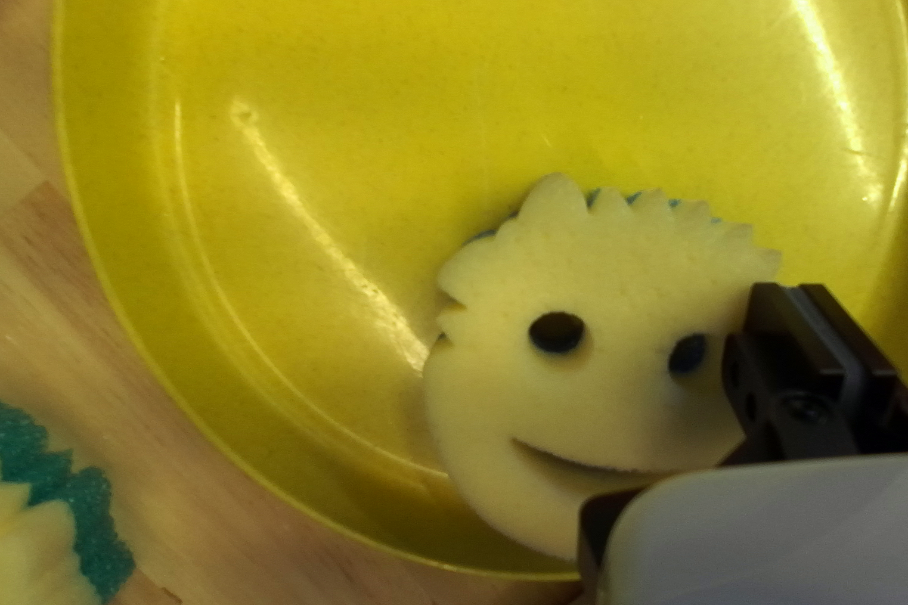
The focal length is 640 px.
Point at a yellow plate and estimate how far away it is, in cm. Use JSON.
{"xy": [303, 137], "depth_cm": 18.2}
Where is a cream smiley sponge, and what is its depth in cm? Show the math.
Location: (578, 408)
Opposite edges: (547, 553), (624, 197)
Size in the image = √((624 - 547)² + (553 - 197)²) = 364 px
Physical size ≈ 9.8 cm
Distance from the camera = focal length · physical size / size in the image = 640 · 9.8 / 364 = 17.2 cm
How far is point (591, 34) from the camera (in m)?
0.179
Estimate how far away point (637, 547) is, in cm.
7.3
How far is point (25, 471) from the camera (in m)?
0.191
